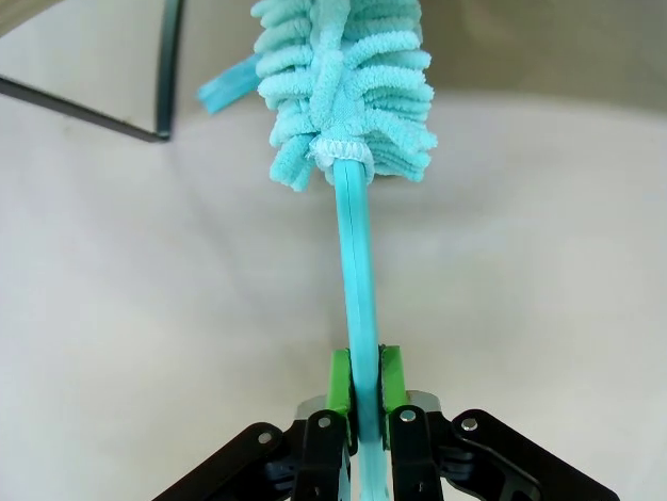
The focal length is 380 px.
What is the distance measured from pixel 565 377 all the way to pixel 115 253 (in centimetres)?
29.0

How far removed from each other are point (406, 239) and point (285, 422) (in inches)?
5.06

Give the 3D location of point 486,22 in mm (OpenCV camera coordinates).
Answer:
(90, -138, 191)

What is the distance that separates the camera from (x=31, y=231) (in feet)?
0.73

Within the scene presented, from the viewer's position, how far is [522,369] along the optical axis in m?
0.20

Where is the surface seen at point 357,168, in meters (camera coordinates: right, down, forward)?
(0.008, -0.027, 0.123)

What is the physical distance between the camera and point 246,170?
0.679 feet

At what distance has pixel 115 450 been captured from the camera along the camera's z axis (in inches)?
8.93

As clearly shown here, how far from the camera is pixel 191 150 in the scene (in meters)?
0.21

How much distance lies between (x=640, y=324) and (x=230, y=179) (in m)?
0.27

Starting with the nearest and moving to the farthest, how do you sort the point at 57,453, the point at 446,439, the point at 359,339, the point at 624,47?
the point at 446,439, the point at 359,339, the point at 624,47, the point at 57,453

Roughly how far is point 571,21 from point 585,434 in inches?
10.77

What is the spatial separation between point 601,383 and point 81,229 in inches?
13.96

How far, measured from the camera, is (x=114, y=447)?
0.23 meters

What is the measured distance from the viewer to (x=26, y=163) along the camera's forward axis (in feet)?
0.73

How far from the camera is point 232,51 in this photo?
20.4 centimetres

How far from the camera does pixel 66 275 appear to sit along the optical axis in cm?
22.2

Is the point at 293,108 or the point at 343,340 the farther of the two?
the point at 343,340

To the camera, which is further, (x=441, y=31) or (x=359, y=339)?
(x=441, y=31)

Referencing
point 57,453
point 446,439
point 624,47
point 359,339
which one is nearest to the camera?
point 446,439

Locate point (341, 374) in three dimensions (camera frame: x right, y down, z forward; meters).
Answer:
(0.003, 0.042, 0.127)

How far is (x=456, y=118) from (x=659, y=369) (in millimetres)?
222

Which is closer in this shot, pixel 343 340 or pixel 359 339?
pixel 359 339
